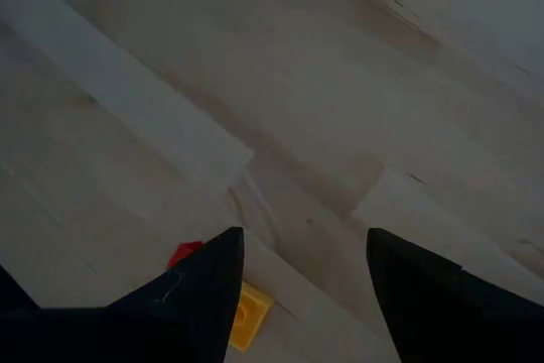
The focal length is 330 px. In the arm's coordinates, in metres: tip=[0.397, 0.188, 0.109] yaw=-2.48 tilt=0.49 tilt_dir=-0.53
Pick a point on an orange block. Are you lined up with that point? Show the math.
Orange block: at (255, 303)
Spot straight below the gripper: (326, 226)
Gap right in the image ≈ -0.043 m
Gap up in the image ≈ -0.047 m
Image right, in the arm's axes = (cos(yaw), sin(yaw)) = (cos(-2.48), sin(-2.48)) = (-0.789, -0.614)
Image up, in the arm's axes = (-sin(yaw), cos(yaw)) = (0.614, -0.789)
Move = gap right × image right + gap up × image up = -0.043 × (-0.789, -0.614) + (-0.047) × (0.614, -0.789) = (0.005, 0.063) m
Target = tip + move = (0.397, 0.188) + (0.005, 0.063) = (0.402, 0.251) m
Distance to move = √(0.005² + 0.063²) = 0.063 m
Lined up (within 0.02 m)? 0.063 ≥ 0.02, so no
